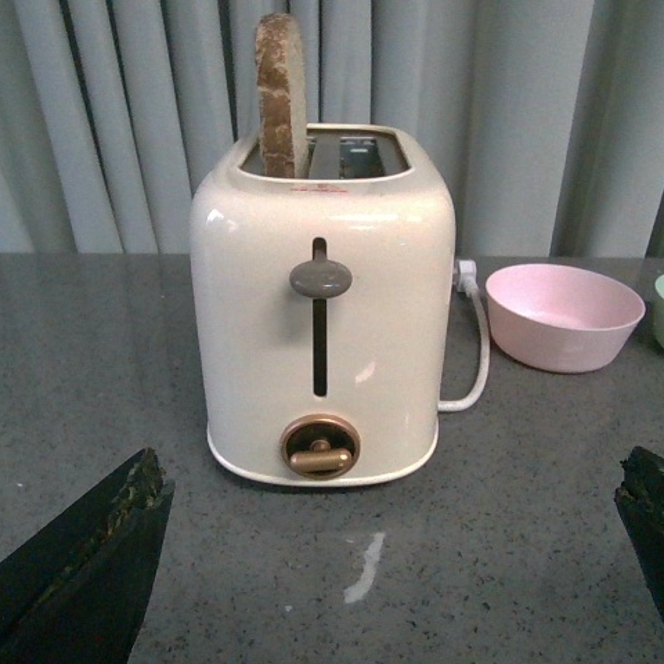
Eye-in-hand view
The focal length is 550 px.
What's the sideways correction so the jaws line up with the pink bowl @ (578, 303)? Right: 7.8 in
What's the sideways correction so the jaws line up with the toaster? Left: 0.6 in
What's the sideways correction so the jaws line up with the bread slice? Left: 1.5 in
vertical offset of the bread slice from the tool axis in the gripper's own frame? Up: 2.3 in
10 in forward along the gripper axis — would that still leave it short of the pink bowl? Yes
